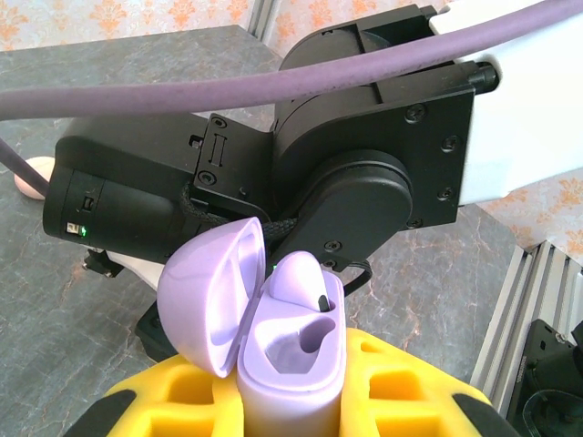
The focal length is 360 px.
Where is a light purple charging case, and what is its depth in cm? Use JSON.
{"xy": [286, 346], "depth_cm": 7.3}
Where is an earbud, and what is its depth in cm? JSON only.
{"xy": [296, 281], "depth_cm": 8.0}
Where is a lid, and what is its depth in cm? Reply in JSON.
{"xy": [211, 278], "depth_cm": 6.3}
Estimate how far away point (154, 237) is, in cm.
15.1
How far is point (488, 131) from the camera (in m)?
0.11
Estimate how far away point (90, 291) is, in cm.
31.6
